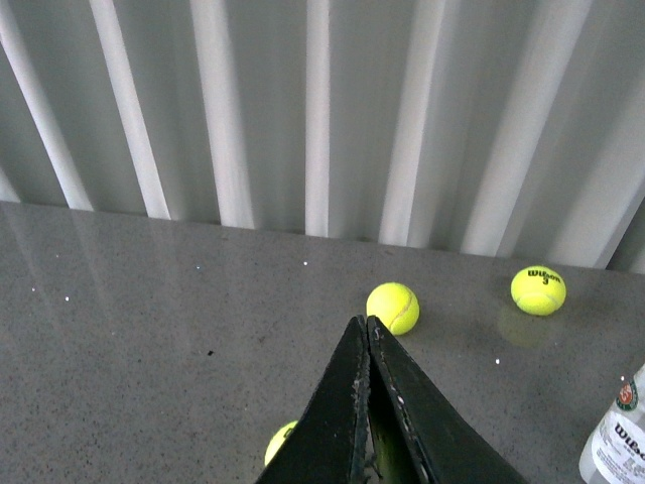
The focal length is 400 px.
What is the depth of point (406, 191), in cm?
63.8
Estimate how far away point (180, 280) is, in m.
0.604
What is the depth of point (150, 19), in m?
0.564
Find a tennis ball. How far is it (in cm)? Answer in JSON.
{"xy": [393, 303], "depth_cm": 49.8}
